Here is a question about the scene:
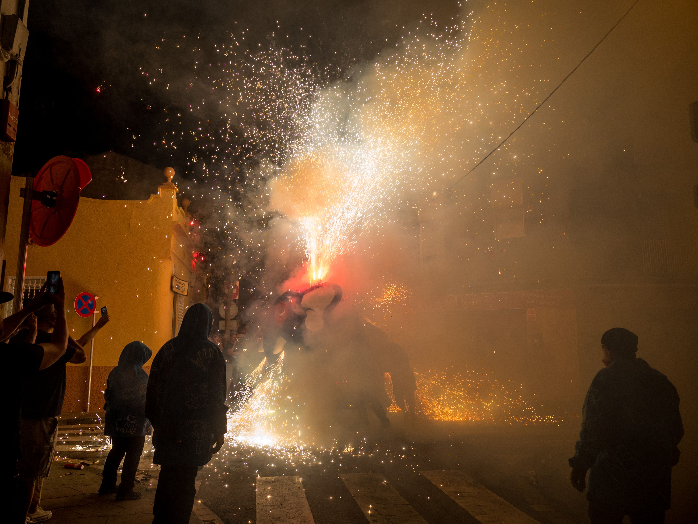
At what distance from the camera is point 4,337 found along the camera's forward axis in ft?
8.44

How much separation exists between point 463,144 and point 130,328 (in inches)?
387

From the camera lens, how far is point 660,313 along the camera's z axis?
1295 centimetres

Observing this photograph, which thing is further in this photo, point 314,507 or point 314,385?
point 314,385

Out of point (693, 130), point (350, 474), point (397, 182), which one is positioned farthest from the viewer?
point (397, 182)

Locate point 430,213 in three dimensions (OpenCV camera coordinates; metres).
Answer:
(2.87, -1.72, 15.99)

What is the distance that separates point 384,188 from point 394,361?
508 centimetres

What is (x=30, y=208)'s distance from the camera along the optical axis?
14.8ft

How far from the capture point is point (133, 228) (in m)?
11.5

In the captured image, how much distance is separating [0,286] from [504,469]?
249 inches

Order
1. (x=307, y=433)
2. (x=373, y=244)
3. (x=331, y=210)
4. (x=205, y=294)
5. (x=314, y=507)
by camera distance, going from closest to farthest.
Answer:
1. (x=314, y=507)
2. (x=307, y=433)
3. (x=331, y=210)
4. (x=373, y=244)
5. (x=205, y=294)

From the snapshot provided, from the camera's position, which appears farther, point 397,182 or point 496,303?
point 496,303

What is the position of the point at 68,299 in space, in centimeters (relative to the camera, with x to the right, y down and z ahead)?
(-669, 89, 1050)

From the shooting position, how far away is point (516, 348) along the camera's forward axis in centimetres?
1521

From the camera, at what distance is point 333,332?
26.8 feet

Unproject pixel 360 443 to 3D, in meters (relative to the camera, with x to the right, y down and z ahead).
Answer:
(0.17, 2.80, 6.94)

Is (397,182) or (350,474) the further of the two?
(397,182)

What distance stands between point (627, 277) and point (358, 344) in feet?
31.7

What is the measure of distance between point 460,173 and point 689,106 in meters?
10.6

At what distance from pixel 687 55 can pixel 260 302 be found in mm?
10124

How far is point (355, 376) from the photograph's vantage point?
7.88 m

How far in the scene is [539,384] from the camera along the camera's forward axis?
46.3 ft

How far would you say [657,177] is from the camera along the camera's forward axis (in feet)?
39.1
